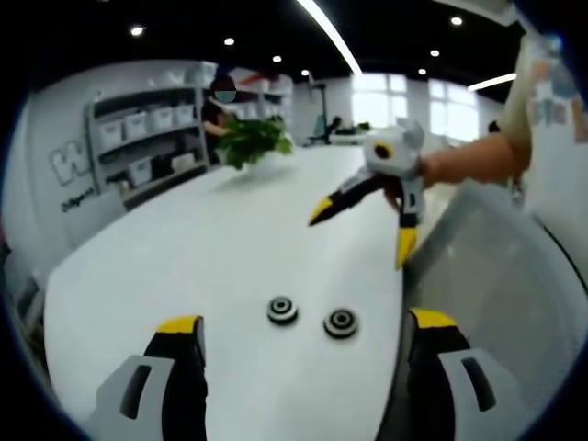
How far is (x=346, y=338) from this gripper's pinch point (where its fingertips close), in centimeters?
13.8

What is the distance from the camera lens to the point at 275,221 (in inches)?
19.59

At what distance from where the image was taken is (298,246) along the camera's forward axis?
1.297 feet

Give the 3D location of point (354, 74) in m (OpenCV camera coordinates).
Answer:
(1.302, -3.725, 3.637)

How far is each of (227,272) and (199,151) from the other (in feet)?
9.41

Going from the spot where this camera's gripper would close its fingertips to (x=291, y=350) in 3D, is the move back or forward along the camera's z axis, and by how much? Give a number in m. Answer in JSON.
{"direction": "forward", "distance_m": 0.089}

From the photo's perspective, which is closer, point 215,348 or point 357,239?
point 215,348

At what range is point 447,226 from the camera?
240mm

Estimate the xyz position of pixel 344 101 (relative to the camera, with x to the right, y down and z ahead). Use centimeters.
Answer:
(105.7, -307.9, 406.0)

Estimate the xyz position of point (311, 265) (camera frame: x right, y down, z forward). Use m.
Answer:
(0.019, 0.071, 0.341)

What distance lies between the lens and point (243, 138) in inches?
28.28

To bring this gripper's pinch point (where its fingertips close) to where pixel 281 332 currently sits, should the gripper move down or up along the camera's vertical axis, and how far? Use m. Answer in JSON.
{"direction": "down", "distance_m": 0.081}

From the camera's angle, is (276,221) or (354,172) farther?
(354,172)

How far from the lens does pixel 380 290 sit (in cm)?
27.5

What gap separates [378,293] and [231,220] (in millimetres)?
423

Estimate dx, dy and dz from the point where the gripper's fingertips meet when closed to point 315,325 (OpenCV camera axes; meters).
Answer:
(0.015, 0.074, 0.120)

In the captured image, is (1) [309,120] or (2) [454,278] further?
(1) [309,120]

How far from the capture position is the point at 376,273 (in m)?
0.31

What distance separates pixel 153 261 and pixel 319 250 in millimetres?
400

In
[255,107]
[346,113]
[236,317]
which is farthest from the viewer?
[346,113]

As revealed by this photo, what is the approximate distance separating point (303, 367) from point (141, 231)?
0.67 m

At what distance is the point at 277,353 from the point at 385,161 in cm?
28.0

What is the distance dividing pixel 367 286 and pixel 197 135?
3.07 meters

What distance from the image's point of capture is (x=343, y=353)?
0.20 m

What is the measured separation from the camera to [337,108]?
4.20 meters

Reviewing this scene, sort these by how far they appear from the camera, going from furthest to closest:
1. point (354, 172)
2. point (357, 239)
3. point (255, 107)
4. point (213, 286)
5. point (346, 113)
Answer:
point (346, 113)
point (255, 107)
point (354, 172)
point (357, 239)
point (213, 286)

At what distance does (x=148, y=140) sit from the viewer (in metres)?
1.73
